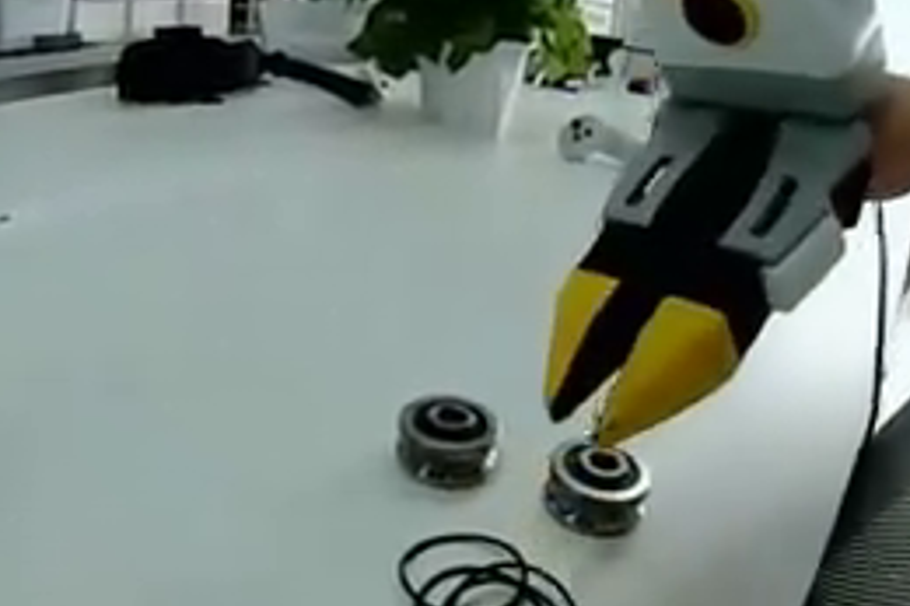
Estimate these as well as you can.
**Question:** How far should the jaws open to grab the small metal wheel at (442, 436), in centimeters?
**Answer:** 3.9

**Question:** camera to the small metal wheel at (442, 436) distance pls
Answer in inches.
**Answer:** 11.8

